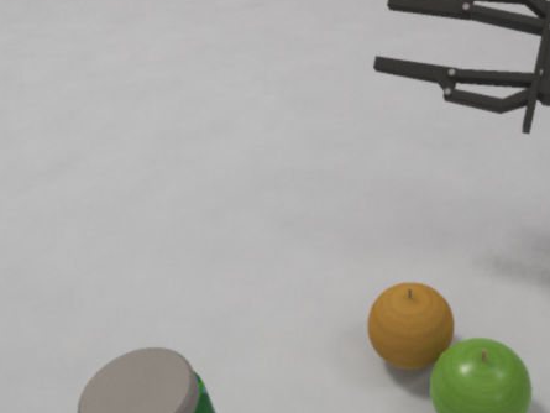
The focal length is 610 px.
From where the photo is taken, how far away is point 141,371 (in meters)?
0.354

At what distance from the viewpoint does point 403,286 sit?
0.445 meters

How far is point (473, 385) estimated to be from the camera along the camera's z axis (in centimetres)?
36.6

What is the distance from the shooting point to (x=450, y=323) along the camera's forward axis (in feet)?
1.407

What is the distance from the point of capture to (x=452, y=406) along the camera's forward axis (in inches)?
14.65

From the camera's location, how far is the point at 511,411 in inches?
14.22
